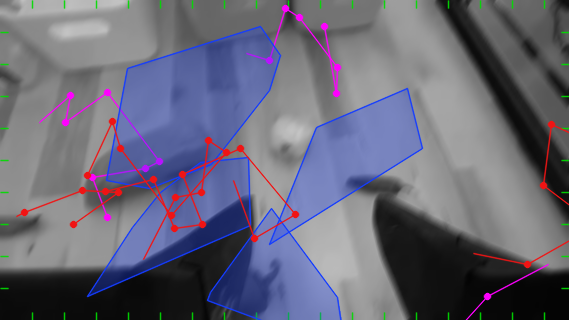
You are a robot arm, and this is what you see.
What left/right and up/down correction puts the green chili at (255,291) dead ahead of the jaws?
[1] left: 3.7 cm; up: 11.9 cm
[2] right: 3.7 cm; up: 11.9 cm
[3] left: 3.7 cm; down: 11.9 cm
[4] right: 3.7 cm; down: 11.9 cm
3
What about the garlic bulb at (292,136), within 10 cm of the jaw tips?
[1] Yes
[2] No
2
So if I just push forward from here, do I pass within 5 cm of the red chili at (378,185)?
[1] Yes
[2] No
2
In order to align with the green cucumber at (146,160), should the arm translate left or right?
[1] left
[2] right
1
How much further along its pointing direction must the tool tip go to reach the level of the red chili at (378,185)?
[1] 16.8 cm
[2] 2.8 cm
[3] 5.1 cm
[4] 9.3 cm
1
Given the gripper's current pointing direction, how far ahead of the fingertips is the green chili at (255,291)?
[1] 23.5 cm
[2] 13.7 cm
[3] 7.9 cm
3
